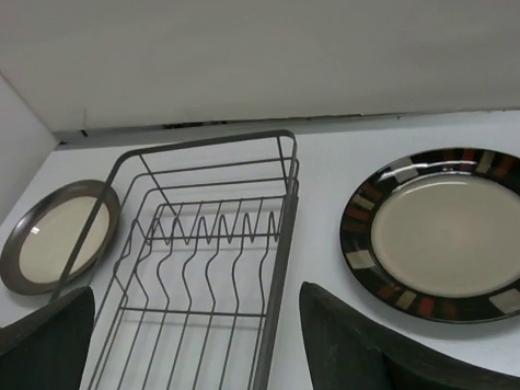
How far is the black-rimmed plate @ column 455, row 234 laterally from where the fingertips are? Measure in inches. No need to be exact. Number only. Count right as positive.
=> 10
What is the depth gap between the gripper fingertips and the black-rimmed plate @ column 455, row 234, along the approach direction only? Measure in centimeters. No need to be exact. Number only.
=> 21
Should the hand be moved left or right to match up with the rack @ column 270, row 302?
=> right
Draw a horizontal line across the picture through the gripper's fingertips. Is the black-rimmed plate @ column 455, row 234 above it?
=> yes
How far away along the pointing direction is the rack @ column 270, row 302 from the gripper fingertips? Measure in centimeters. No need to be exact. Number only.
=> 15
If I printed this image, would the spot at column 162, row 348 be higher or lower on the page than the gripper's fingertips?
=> lower
